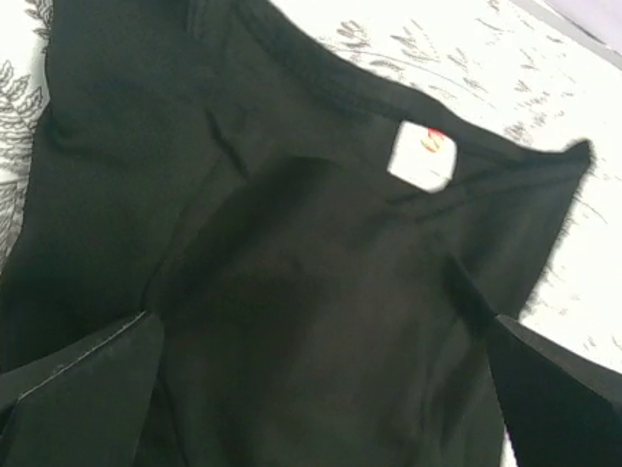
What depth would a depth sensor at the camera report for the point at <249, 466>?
about 18.8 centimetres
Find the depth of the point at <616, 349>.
about 35.6 centimetres
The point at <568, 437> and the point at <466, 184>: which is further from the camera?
the point at <466, 184>
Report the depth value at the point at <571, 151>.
about 29.7 centimetres
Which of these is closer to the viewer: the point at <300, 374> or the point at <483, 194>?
the point at <300, 374>
